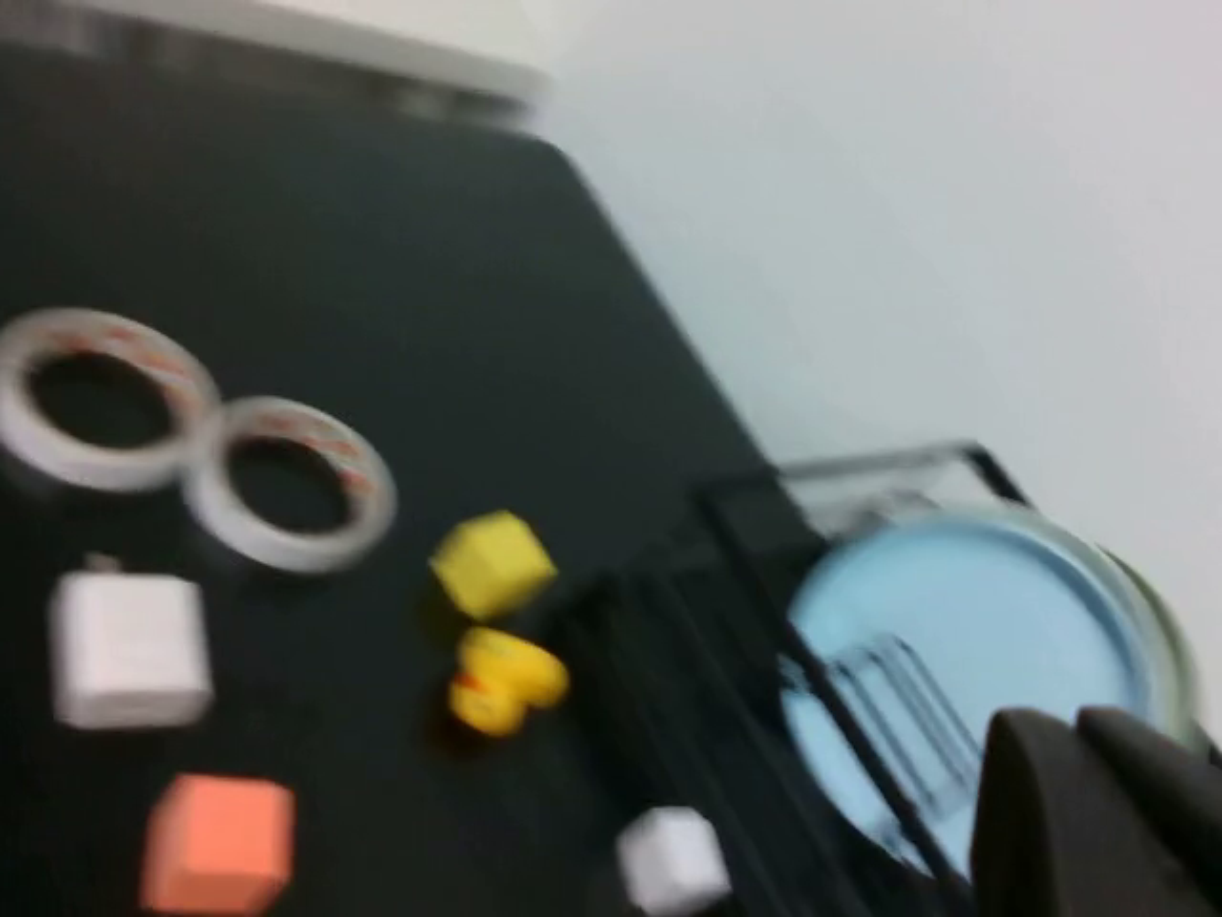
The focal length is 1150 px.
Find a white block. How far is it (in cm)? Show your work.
Position in the image: (128, 648)
Edge pixels: (130, 574), (130, 728)
Apparent size = 728 - 574 = 154 px
Actual size ≈ 5.8 cm
Distance from the camera = focal length · actual size / apparent size = 1150 · 5.8 / 154 = 43.3 cm
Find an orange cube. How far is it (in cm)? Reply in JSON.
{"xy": [216, 839], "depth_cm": 39.3}
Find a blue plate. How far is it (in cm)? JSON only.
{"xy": [953, 633], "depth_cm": 62.1}
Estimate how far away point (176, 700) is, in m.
0.436
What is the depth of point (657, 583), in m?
0.648
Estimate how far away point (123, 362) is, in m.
0.542
